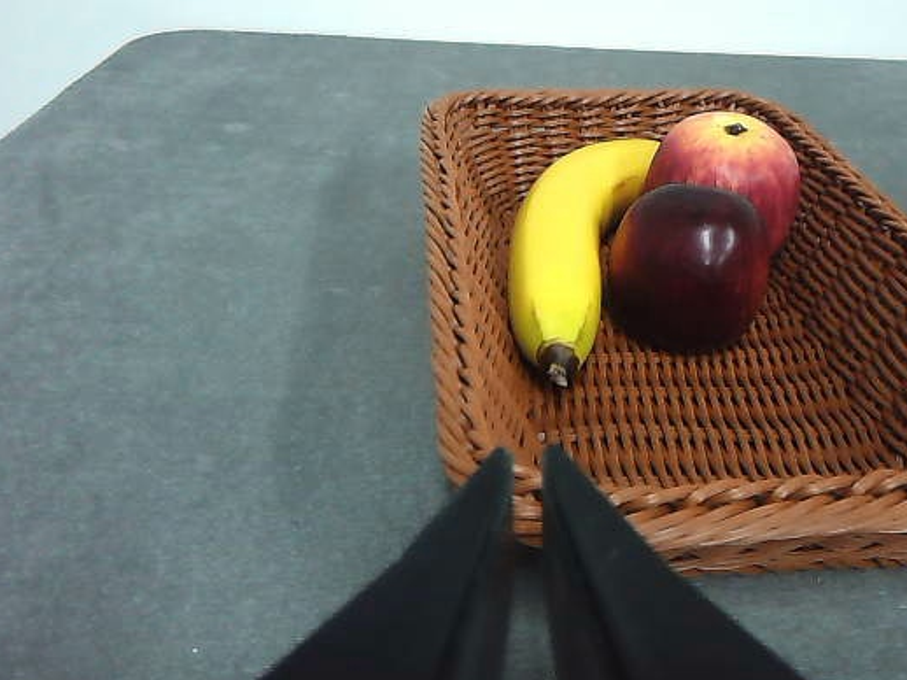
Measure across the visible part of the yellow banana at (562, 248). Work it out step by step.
True span ≈ 4.0 cm
Edge pixels: (512, 232), (600, 261)
Apparent span = √((600 − 512)² + (261 − 232)²) = 93 px
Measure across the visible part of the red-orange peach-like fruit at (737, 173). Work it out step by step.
True span ≈ 6.4 cm
Edge pixels: (667, 135), (795, 204)
Apparent span = √((795 − 667)² + (204 − 135)²) = 145 px
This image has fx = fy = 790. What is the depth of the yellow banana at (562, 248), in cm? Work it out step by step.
Depth = focal length × true span ÷ apparent span = 790 × 4.0 ÷ 93 = 34.0 cm
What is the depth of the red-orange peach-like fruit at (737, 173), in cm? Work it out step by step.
Depth = focal length × true span ÷ apparent span = 790 × 6.4 ÷ 145 = 34.9 cm
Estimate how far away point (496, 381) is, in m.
0.256
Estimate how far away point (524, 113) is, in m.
0.425
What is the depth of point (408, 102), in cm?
56.9
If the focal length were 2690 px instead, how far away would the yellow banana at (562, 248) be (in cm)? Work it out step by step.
Depth = focal length × true span ÷ apparent span = 2690 × 4.0 ÷ 93 = 115.7 cm
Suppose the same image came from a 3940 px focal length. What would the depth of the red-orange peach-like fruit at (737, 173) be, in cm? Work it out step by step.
Depth = focal length × true span ÷ apparent span = 3940 × 6.4 ÷ 145 = 173.9 cm
